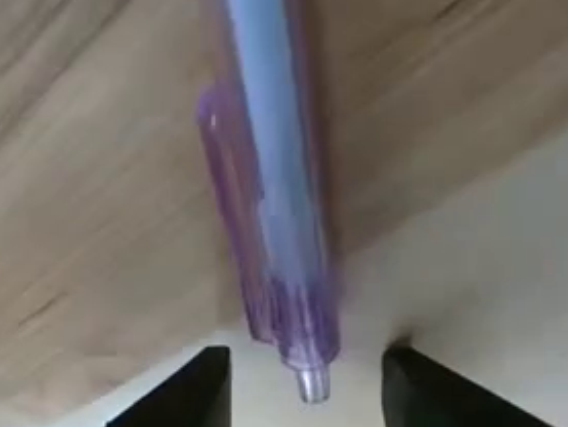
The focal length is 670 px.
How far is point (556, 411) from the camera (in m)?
0.102
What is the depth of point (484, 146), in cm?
7.3
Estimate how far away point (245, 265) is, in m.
0.087
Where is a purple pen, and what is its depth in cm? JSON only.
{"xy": [255, 109], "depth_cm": 7.0}
